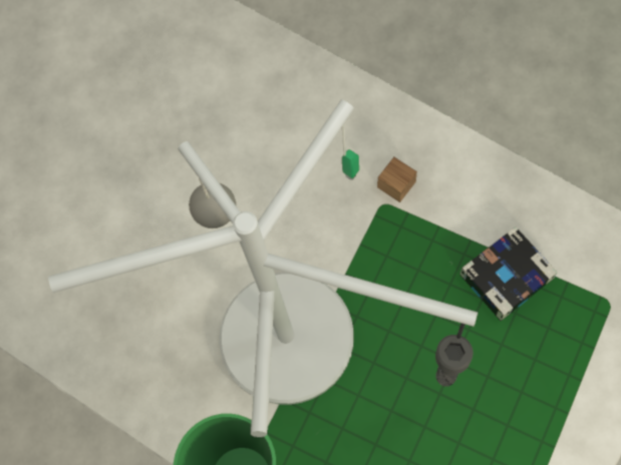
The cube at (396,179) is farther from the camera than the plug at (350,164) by 0.240 m.
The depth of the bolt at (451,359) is 0.800 m.
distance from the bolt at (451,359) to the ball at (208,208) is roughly 0.252 m
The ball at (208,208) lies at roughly 0.839 m from the camera.
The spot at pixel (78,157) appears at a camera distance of 1.130 m.
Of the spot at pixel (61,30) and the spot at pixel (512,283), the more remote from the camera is the spot at pixel (61,30).
